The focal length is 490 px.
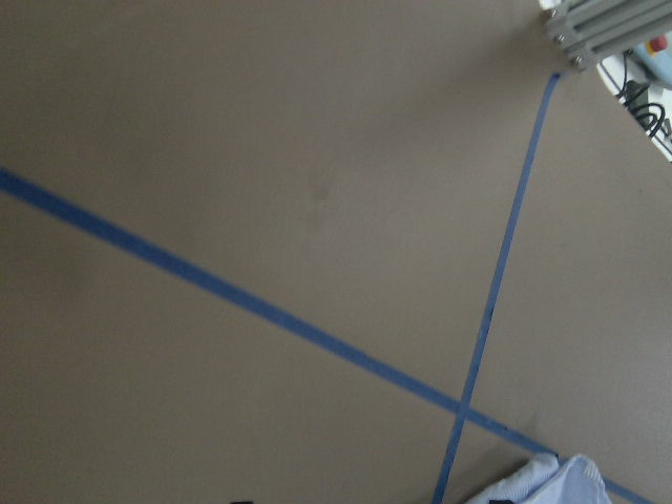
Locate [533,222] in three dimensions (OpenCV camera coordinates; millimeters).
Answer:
(175, -29, 434)

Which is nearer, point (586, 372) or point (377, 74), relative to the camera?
point (377, 74)

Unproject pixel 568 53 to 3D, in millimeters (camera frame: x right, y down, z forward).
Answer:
(229, -199, 480)

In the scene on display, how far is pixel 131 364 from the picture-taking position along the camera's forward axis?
9.55 inches

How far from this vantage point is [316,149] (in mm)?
318

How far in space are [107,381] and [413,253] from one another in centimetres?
21.2

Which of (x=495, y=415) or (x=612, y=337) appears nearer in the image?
(x=495, y=415)

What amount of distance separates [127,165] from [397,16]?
23.7 centimetres

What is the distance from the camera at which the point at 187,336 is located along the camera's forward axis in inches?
10.20

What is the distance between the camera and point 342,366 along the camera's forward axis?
1.015 ft

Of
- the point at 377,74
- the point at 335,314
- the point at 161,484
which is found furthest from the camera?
the point at 377,74

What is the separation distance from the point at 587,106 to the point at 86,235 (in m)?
0.49

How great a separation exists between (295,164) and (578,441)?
1.147ft

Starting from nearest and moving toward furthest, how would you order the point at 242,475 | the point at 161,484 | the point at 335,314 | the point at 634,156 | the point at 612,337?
1. the point at 161,484
2. the point at 242,475
3. the point at 335,314
4. the point at 612,337
5. the point at 634,156

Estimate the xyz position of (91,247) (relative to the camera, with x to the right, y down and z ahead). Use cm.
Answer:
(-11.9, -0.4, 23.8)

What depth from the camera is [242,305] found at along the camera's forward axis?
0.28 meters

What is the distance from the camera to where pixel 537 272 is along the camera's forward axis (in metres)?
0.43

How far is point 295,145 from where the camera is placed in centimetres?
31.0

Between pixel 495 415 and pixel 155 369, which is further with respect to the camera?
pixel 495 415

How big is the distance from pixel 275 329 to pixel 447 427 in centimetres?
15.6

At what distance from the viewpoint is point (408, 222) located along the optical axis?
354mm

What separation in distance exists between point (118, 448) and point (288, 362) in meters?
0.10

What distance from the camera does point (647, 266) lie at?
541 mm
